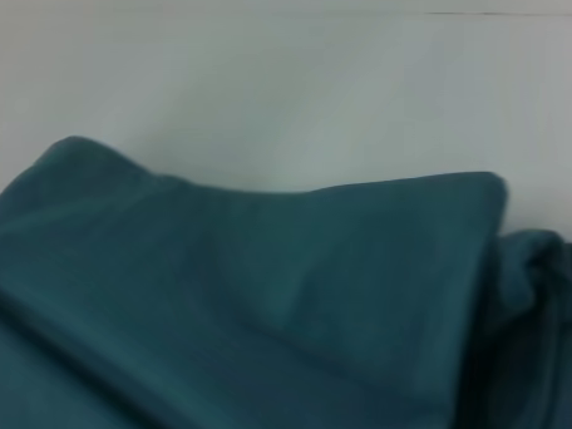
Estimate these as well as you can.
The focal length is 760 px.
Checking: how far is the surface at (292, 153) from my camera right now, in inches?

The camera is 16.1 inches from the surface at (292, 153).

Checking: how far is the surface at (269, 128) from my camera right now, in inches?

The camera is 16.9 inches from the surface at (269, 128).

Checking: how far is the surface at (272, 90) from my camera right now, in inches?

The camera is 17.7 inches from the surface at (272, 90).

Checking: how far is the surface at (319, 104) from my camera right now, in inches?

The camera is 16.7 inches from the surface at (319, 104).

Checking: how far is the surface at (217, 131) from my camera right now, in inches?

The camera is 17.8 inches from the surface at (217, 131).

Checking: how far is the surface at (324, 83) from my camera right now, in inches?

The camera is 17.1 inches from the surface at (324, 83).

